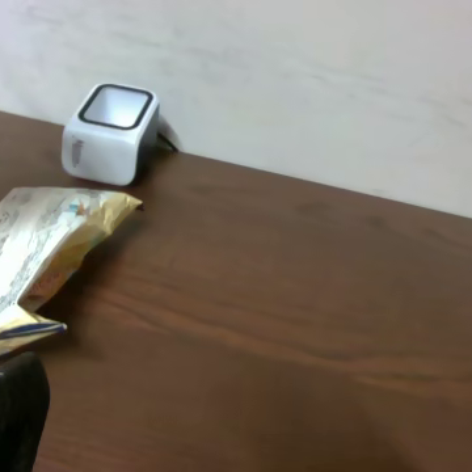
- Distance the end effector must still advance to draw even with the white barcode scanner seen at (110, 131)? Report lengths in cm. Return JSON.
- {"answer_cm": 41.3}
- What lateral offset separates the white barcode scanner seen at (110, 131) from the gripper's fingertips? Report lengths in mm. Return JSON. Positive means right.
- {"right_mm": -169}
